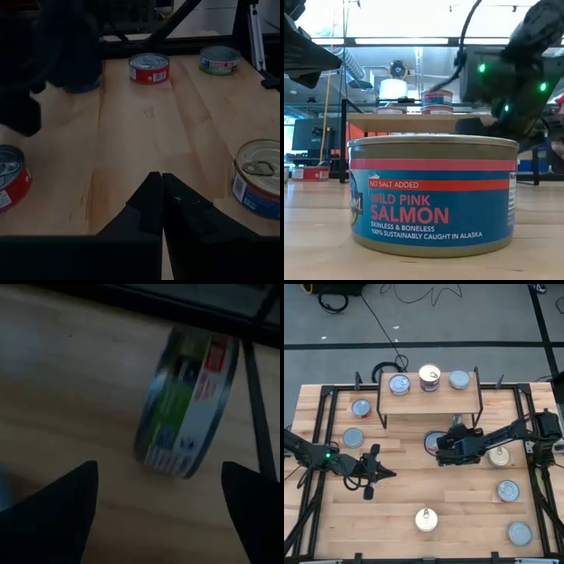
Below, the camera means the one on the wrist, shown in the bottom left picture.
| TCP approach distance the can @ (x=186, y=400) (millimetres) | 13 |
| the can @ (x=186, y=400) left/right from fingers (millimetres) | right: 11 |
